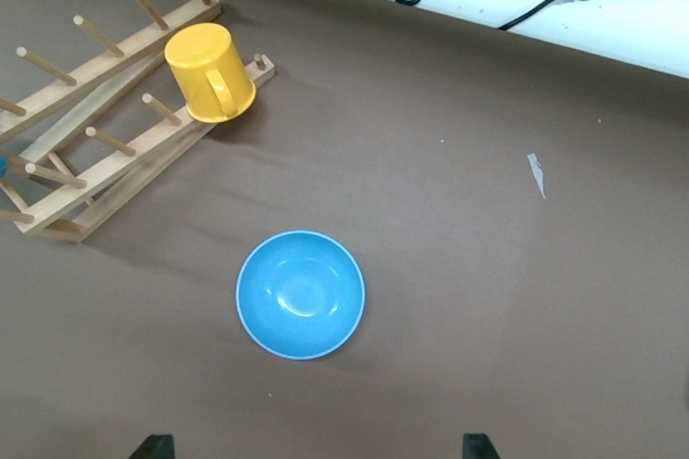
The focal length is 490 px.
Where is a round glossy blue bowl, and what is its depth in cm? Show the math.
Position in the image: (299, 294)
Opposite edges: (235, 295), (366, 295)
Apparent span = 366 - 235 = 131 px
Real span ≈ 13.7 cm
Distance = focal length * real span / apparent span = 490 * 13.7 / 131 = 51.2 cm
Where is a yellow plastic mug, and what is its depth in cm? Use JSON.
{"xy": [209, 73], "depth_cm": 45.2}
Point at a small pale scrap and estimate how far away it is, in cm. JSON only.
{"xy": [537, 174], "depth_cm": 55.9}
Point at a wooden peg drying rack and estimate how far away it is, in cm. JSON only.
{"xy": [98, 176], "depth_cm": 48.8}
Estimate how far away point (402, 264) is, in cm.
55.9
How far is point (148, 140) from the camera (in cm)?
50.3
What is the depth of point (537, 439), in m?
0.552
